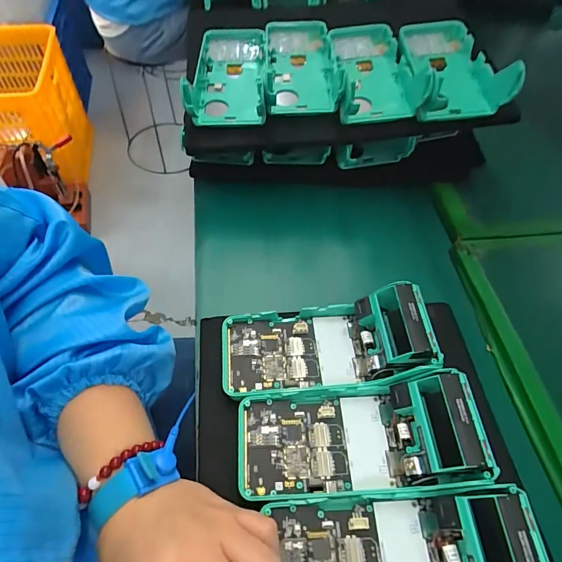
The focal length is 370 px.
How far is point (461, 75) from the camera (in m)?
0.379
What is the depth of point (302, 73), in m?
0.415
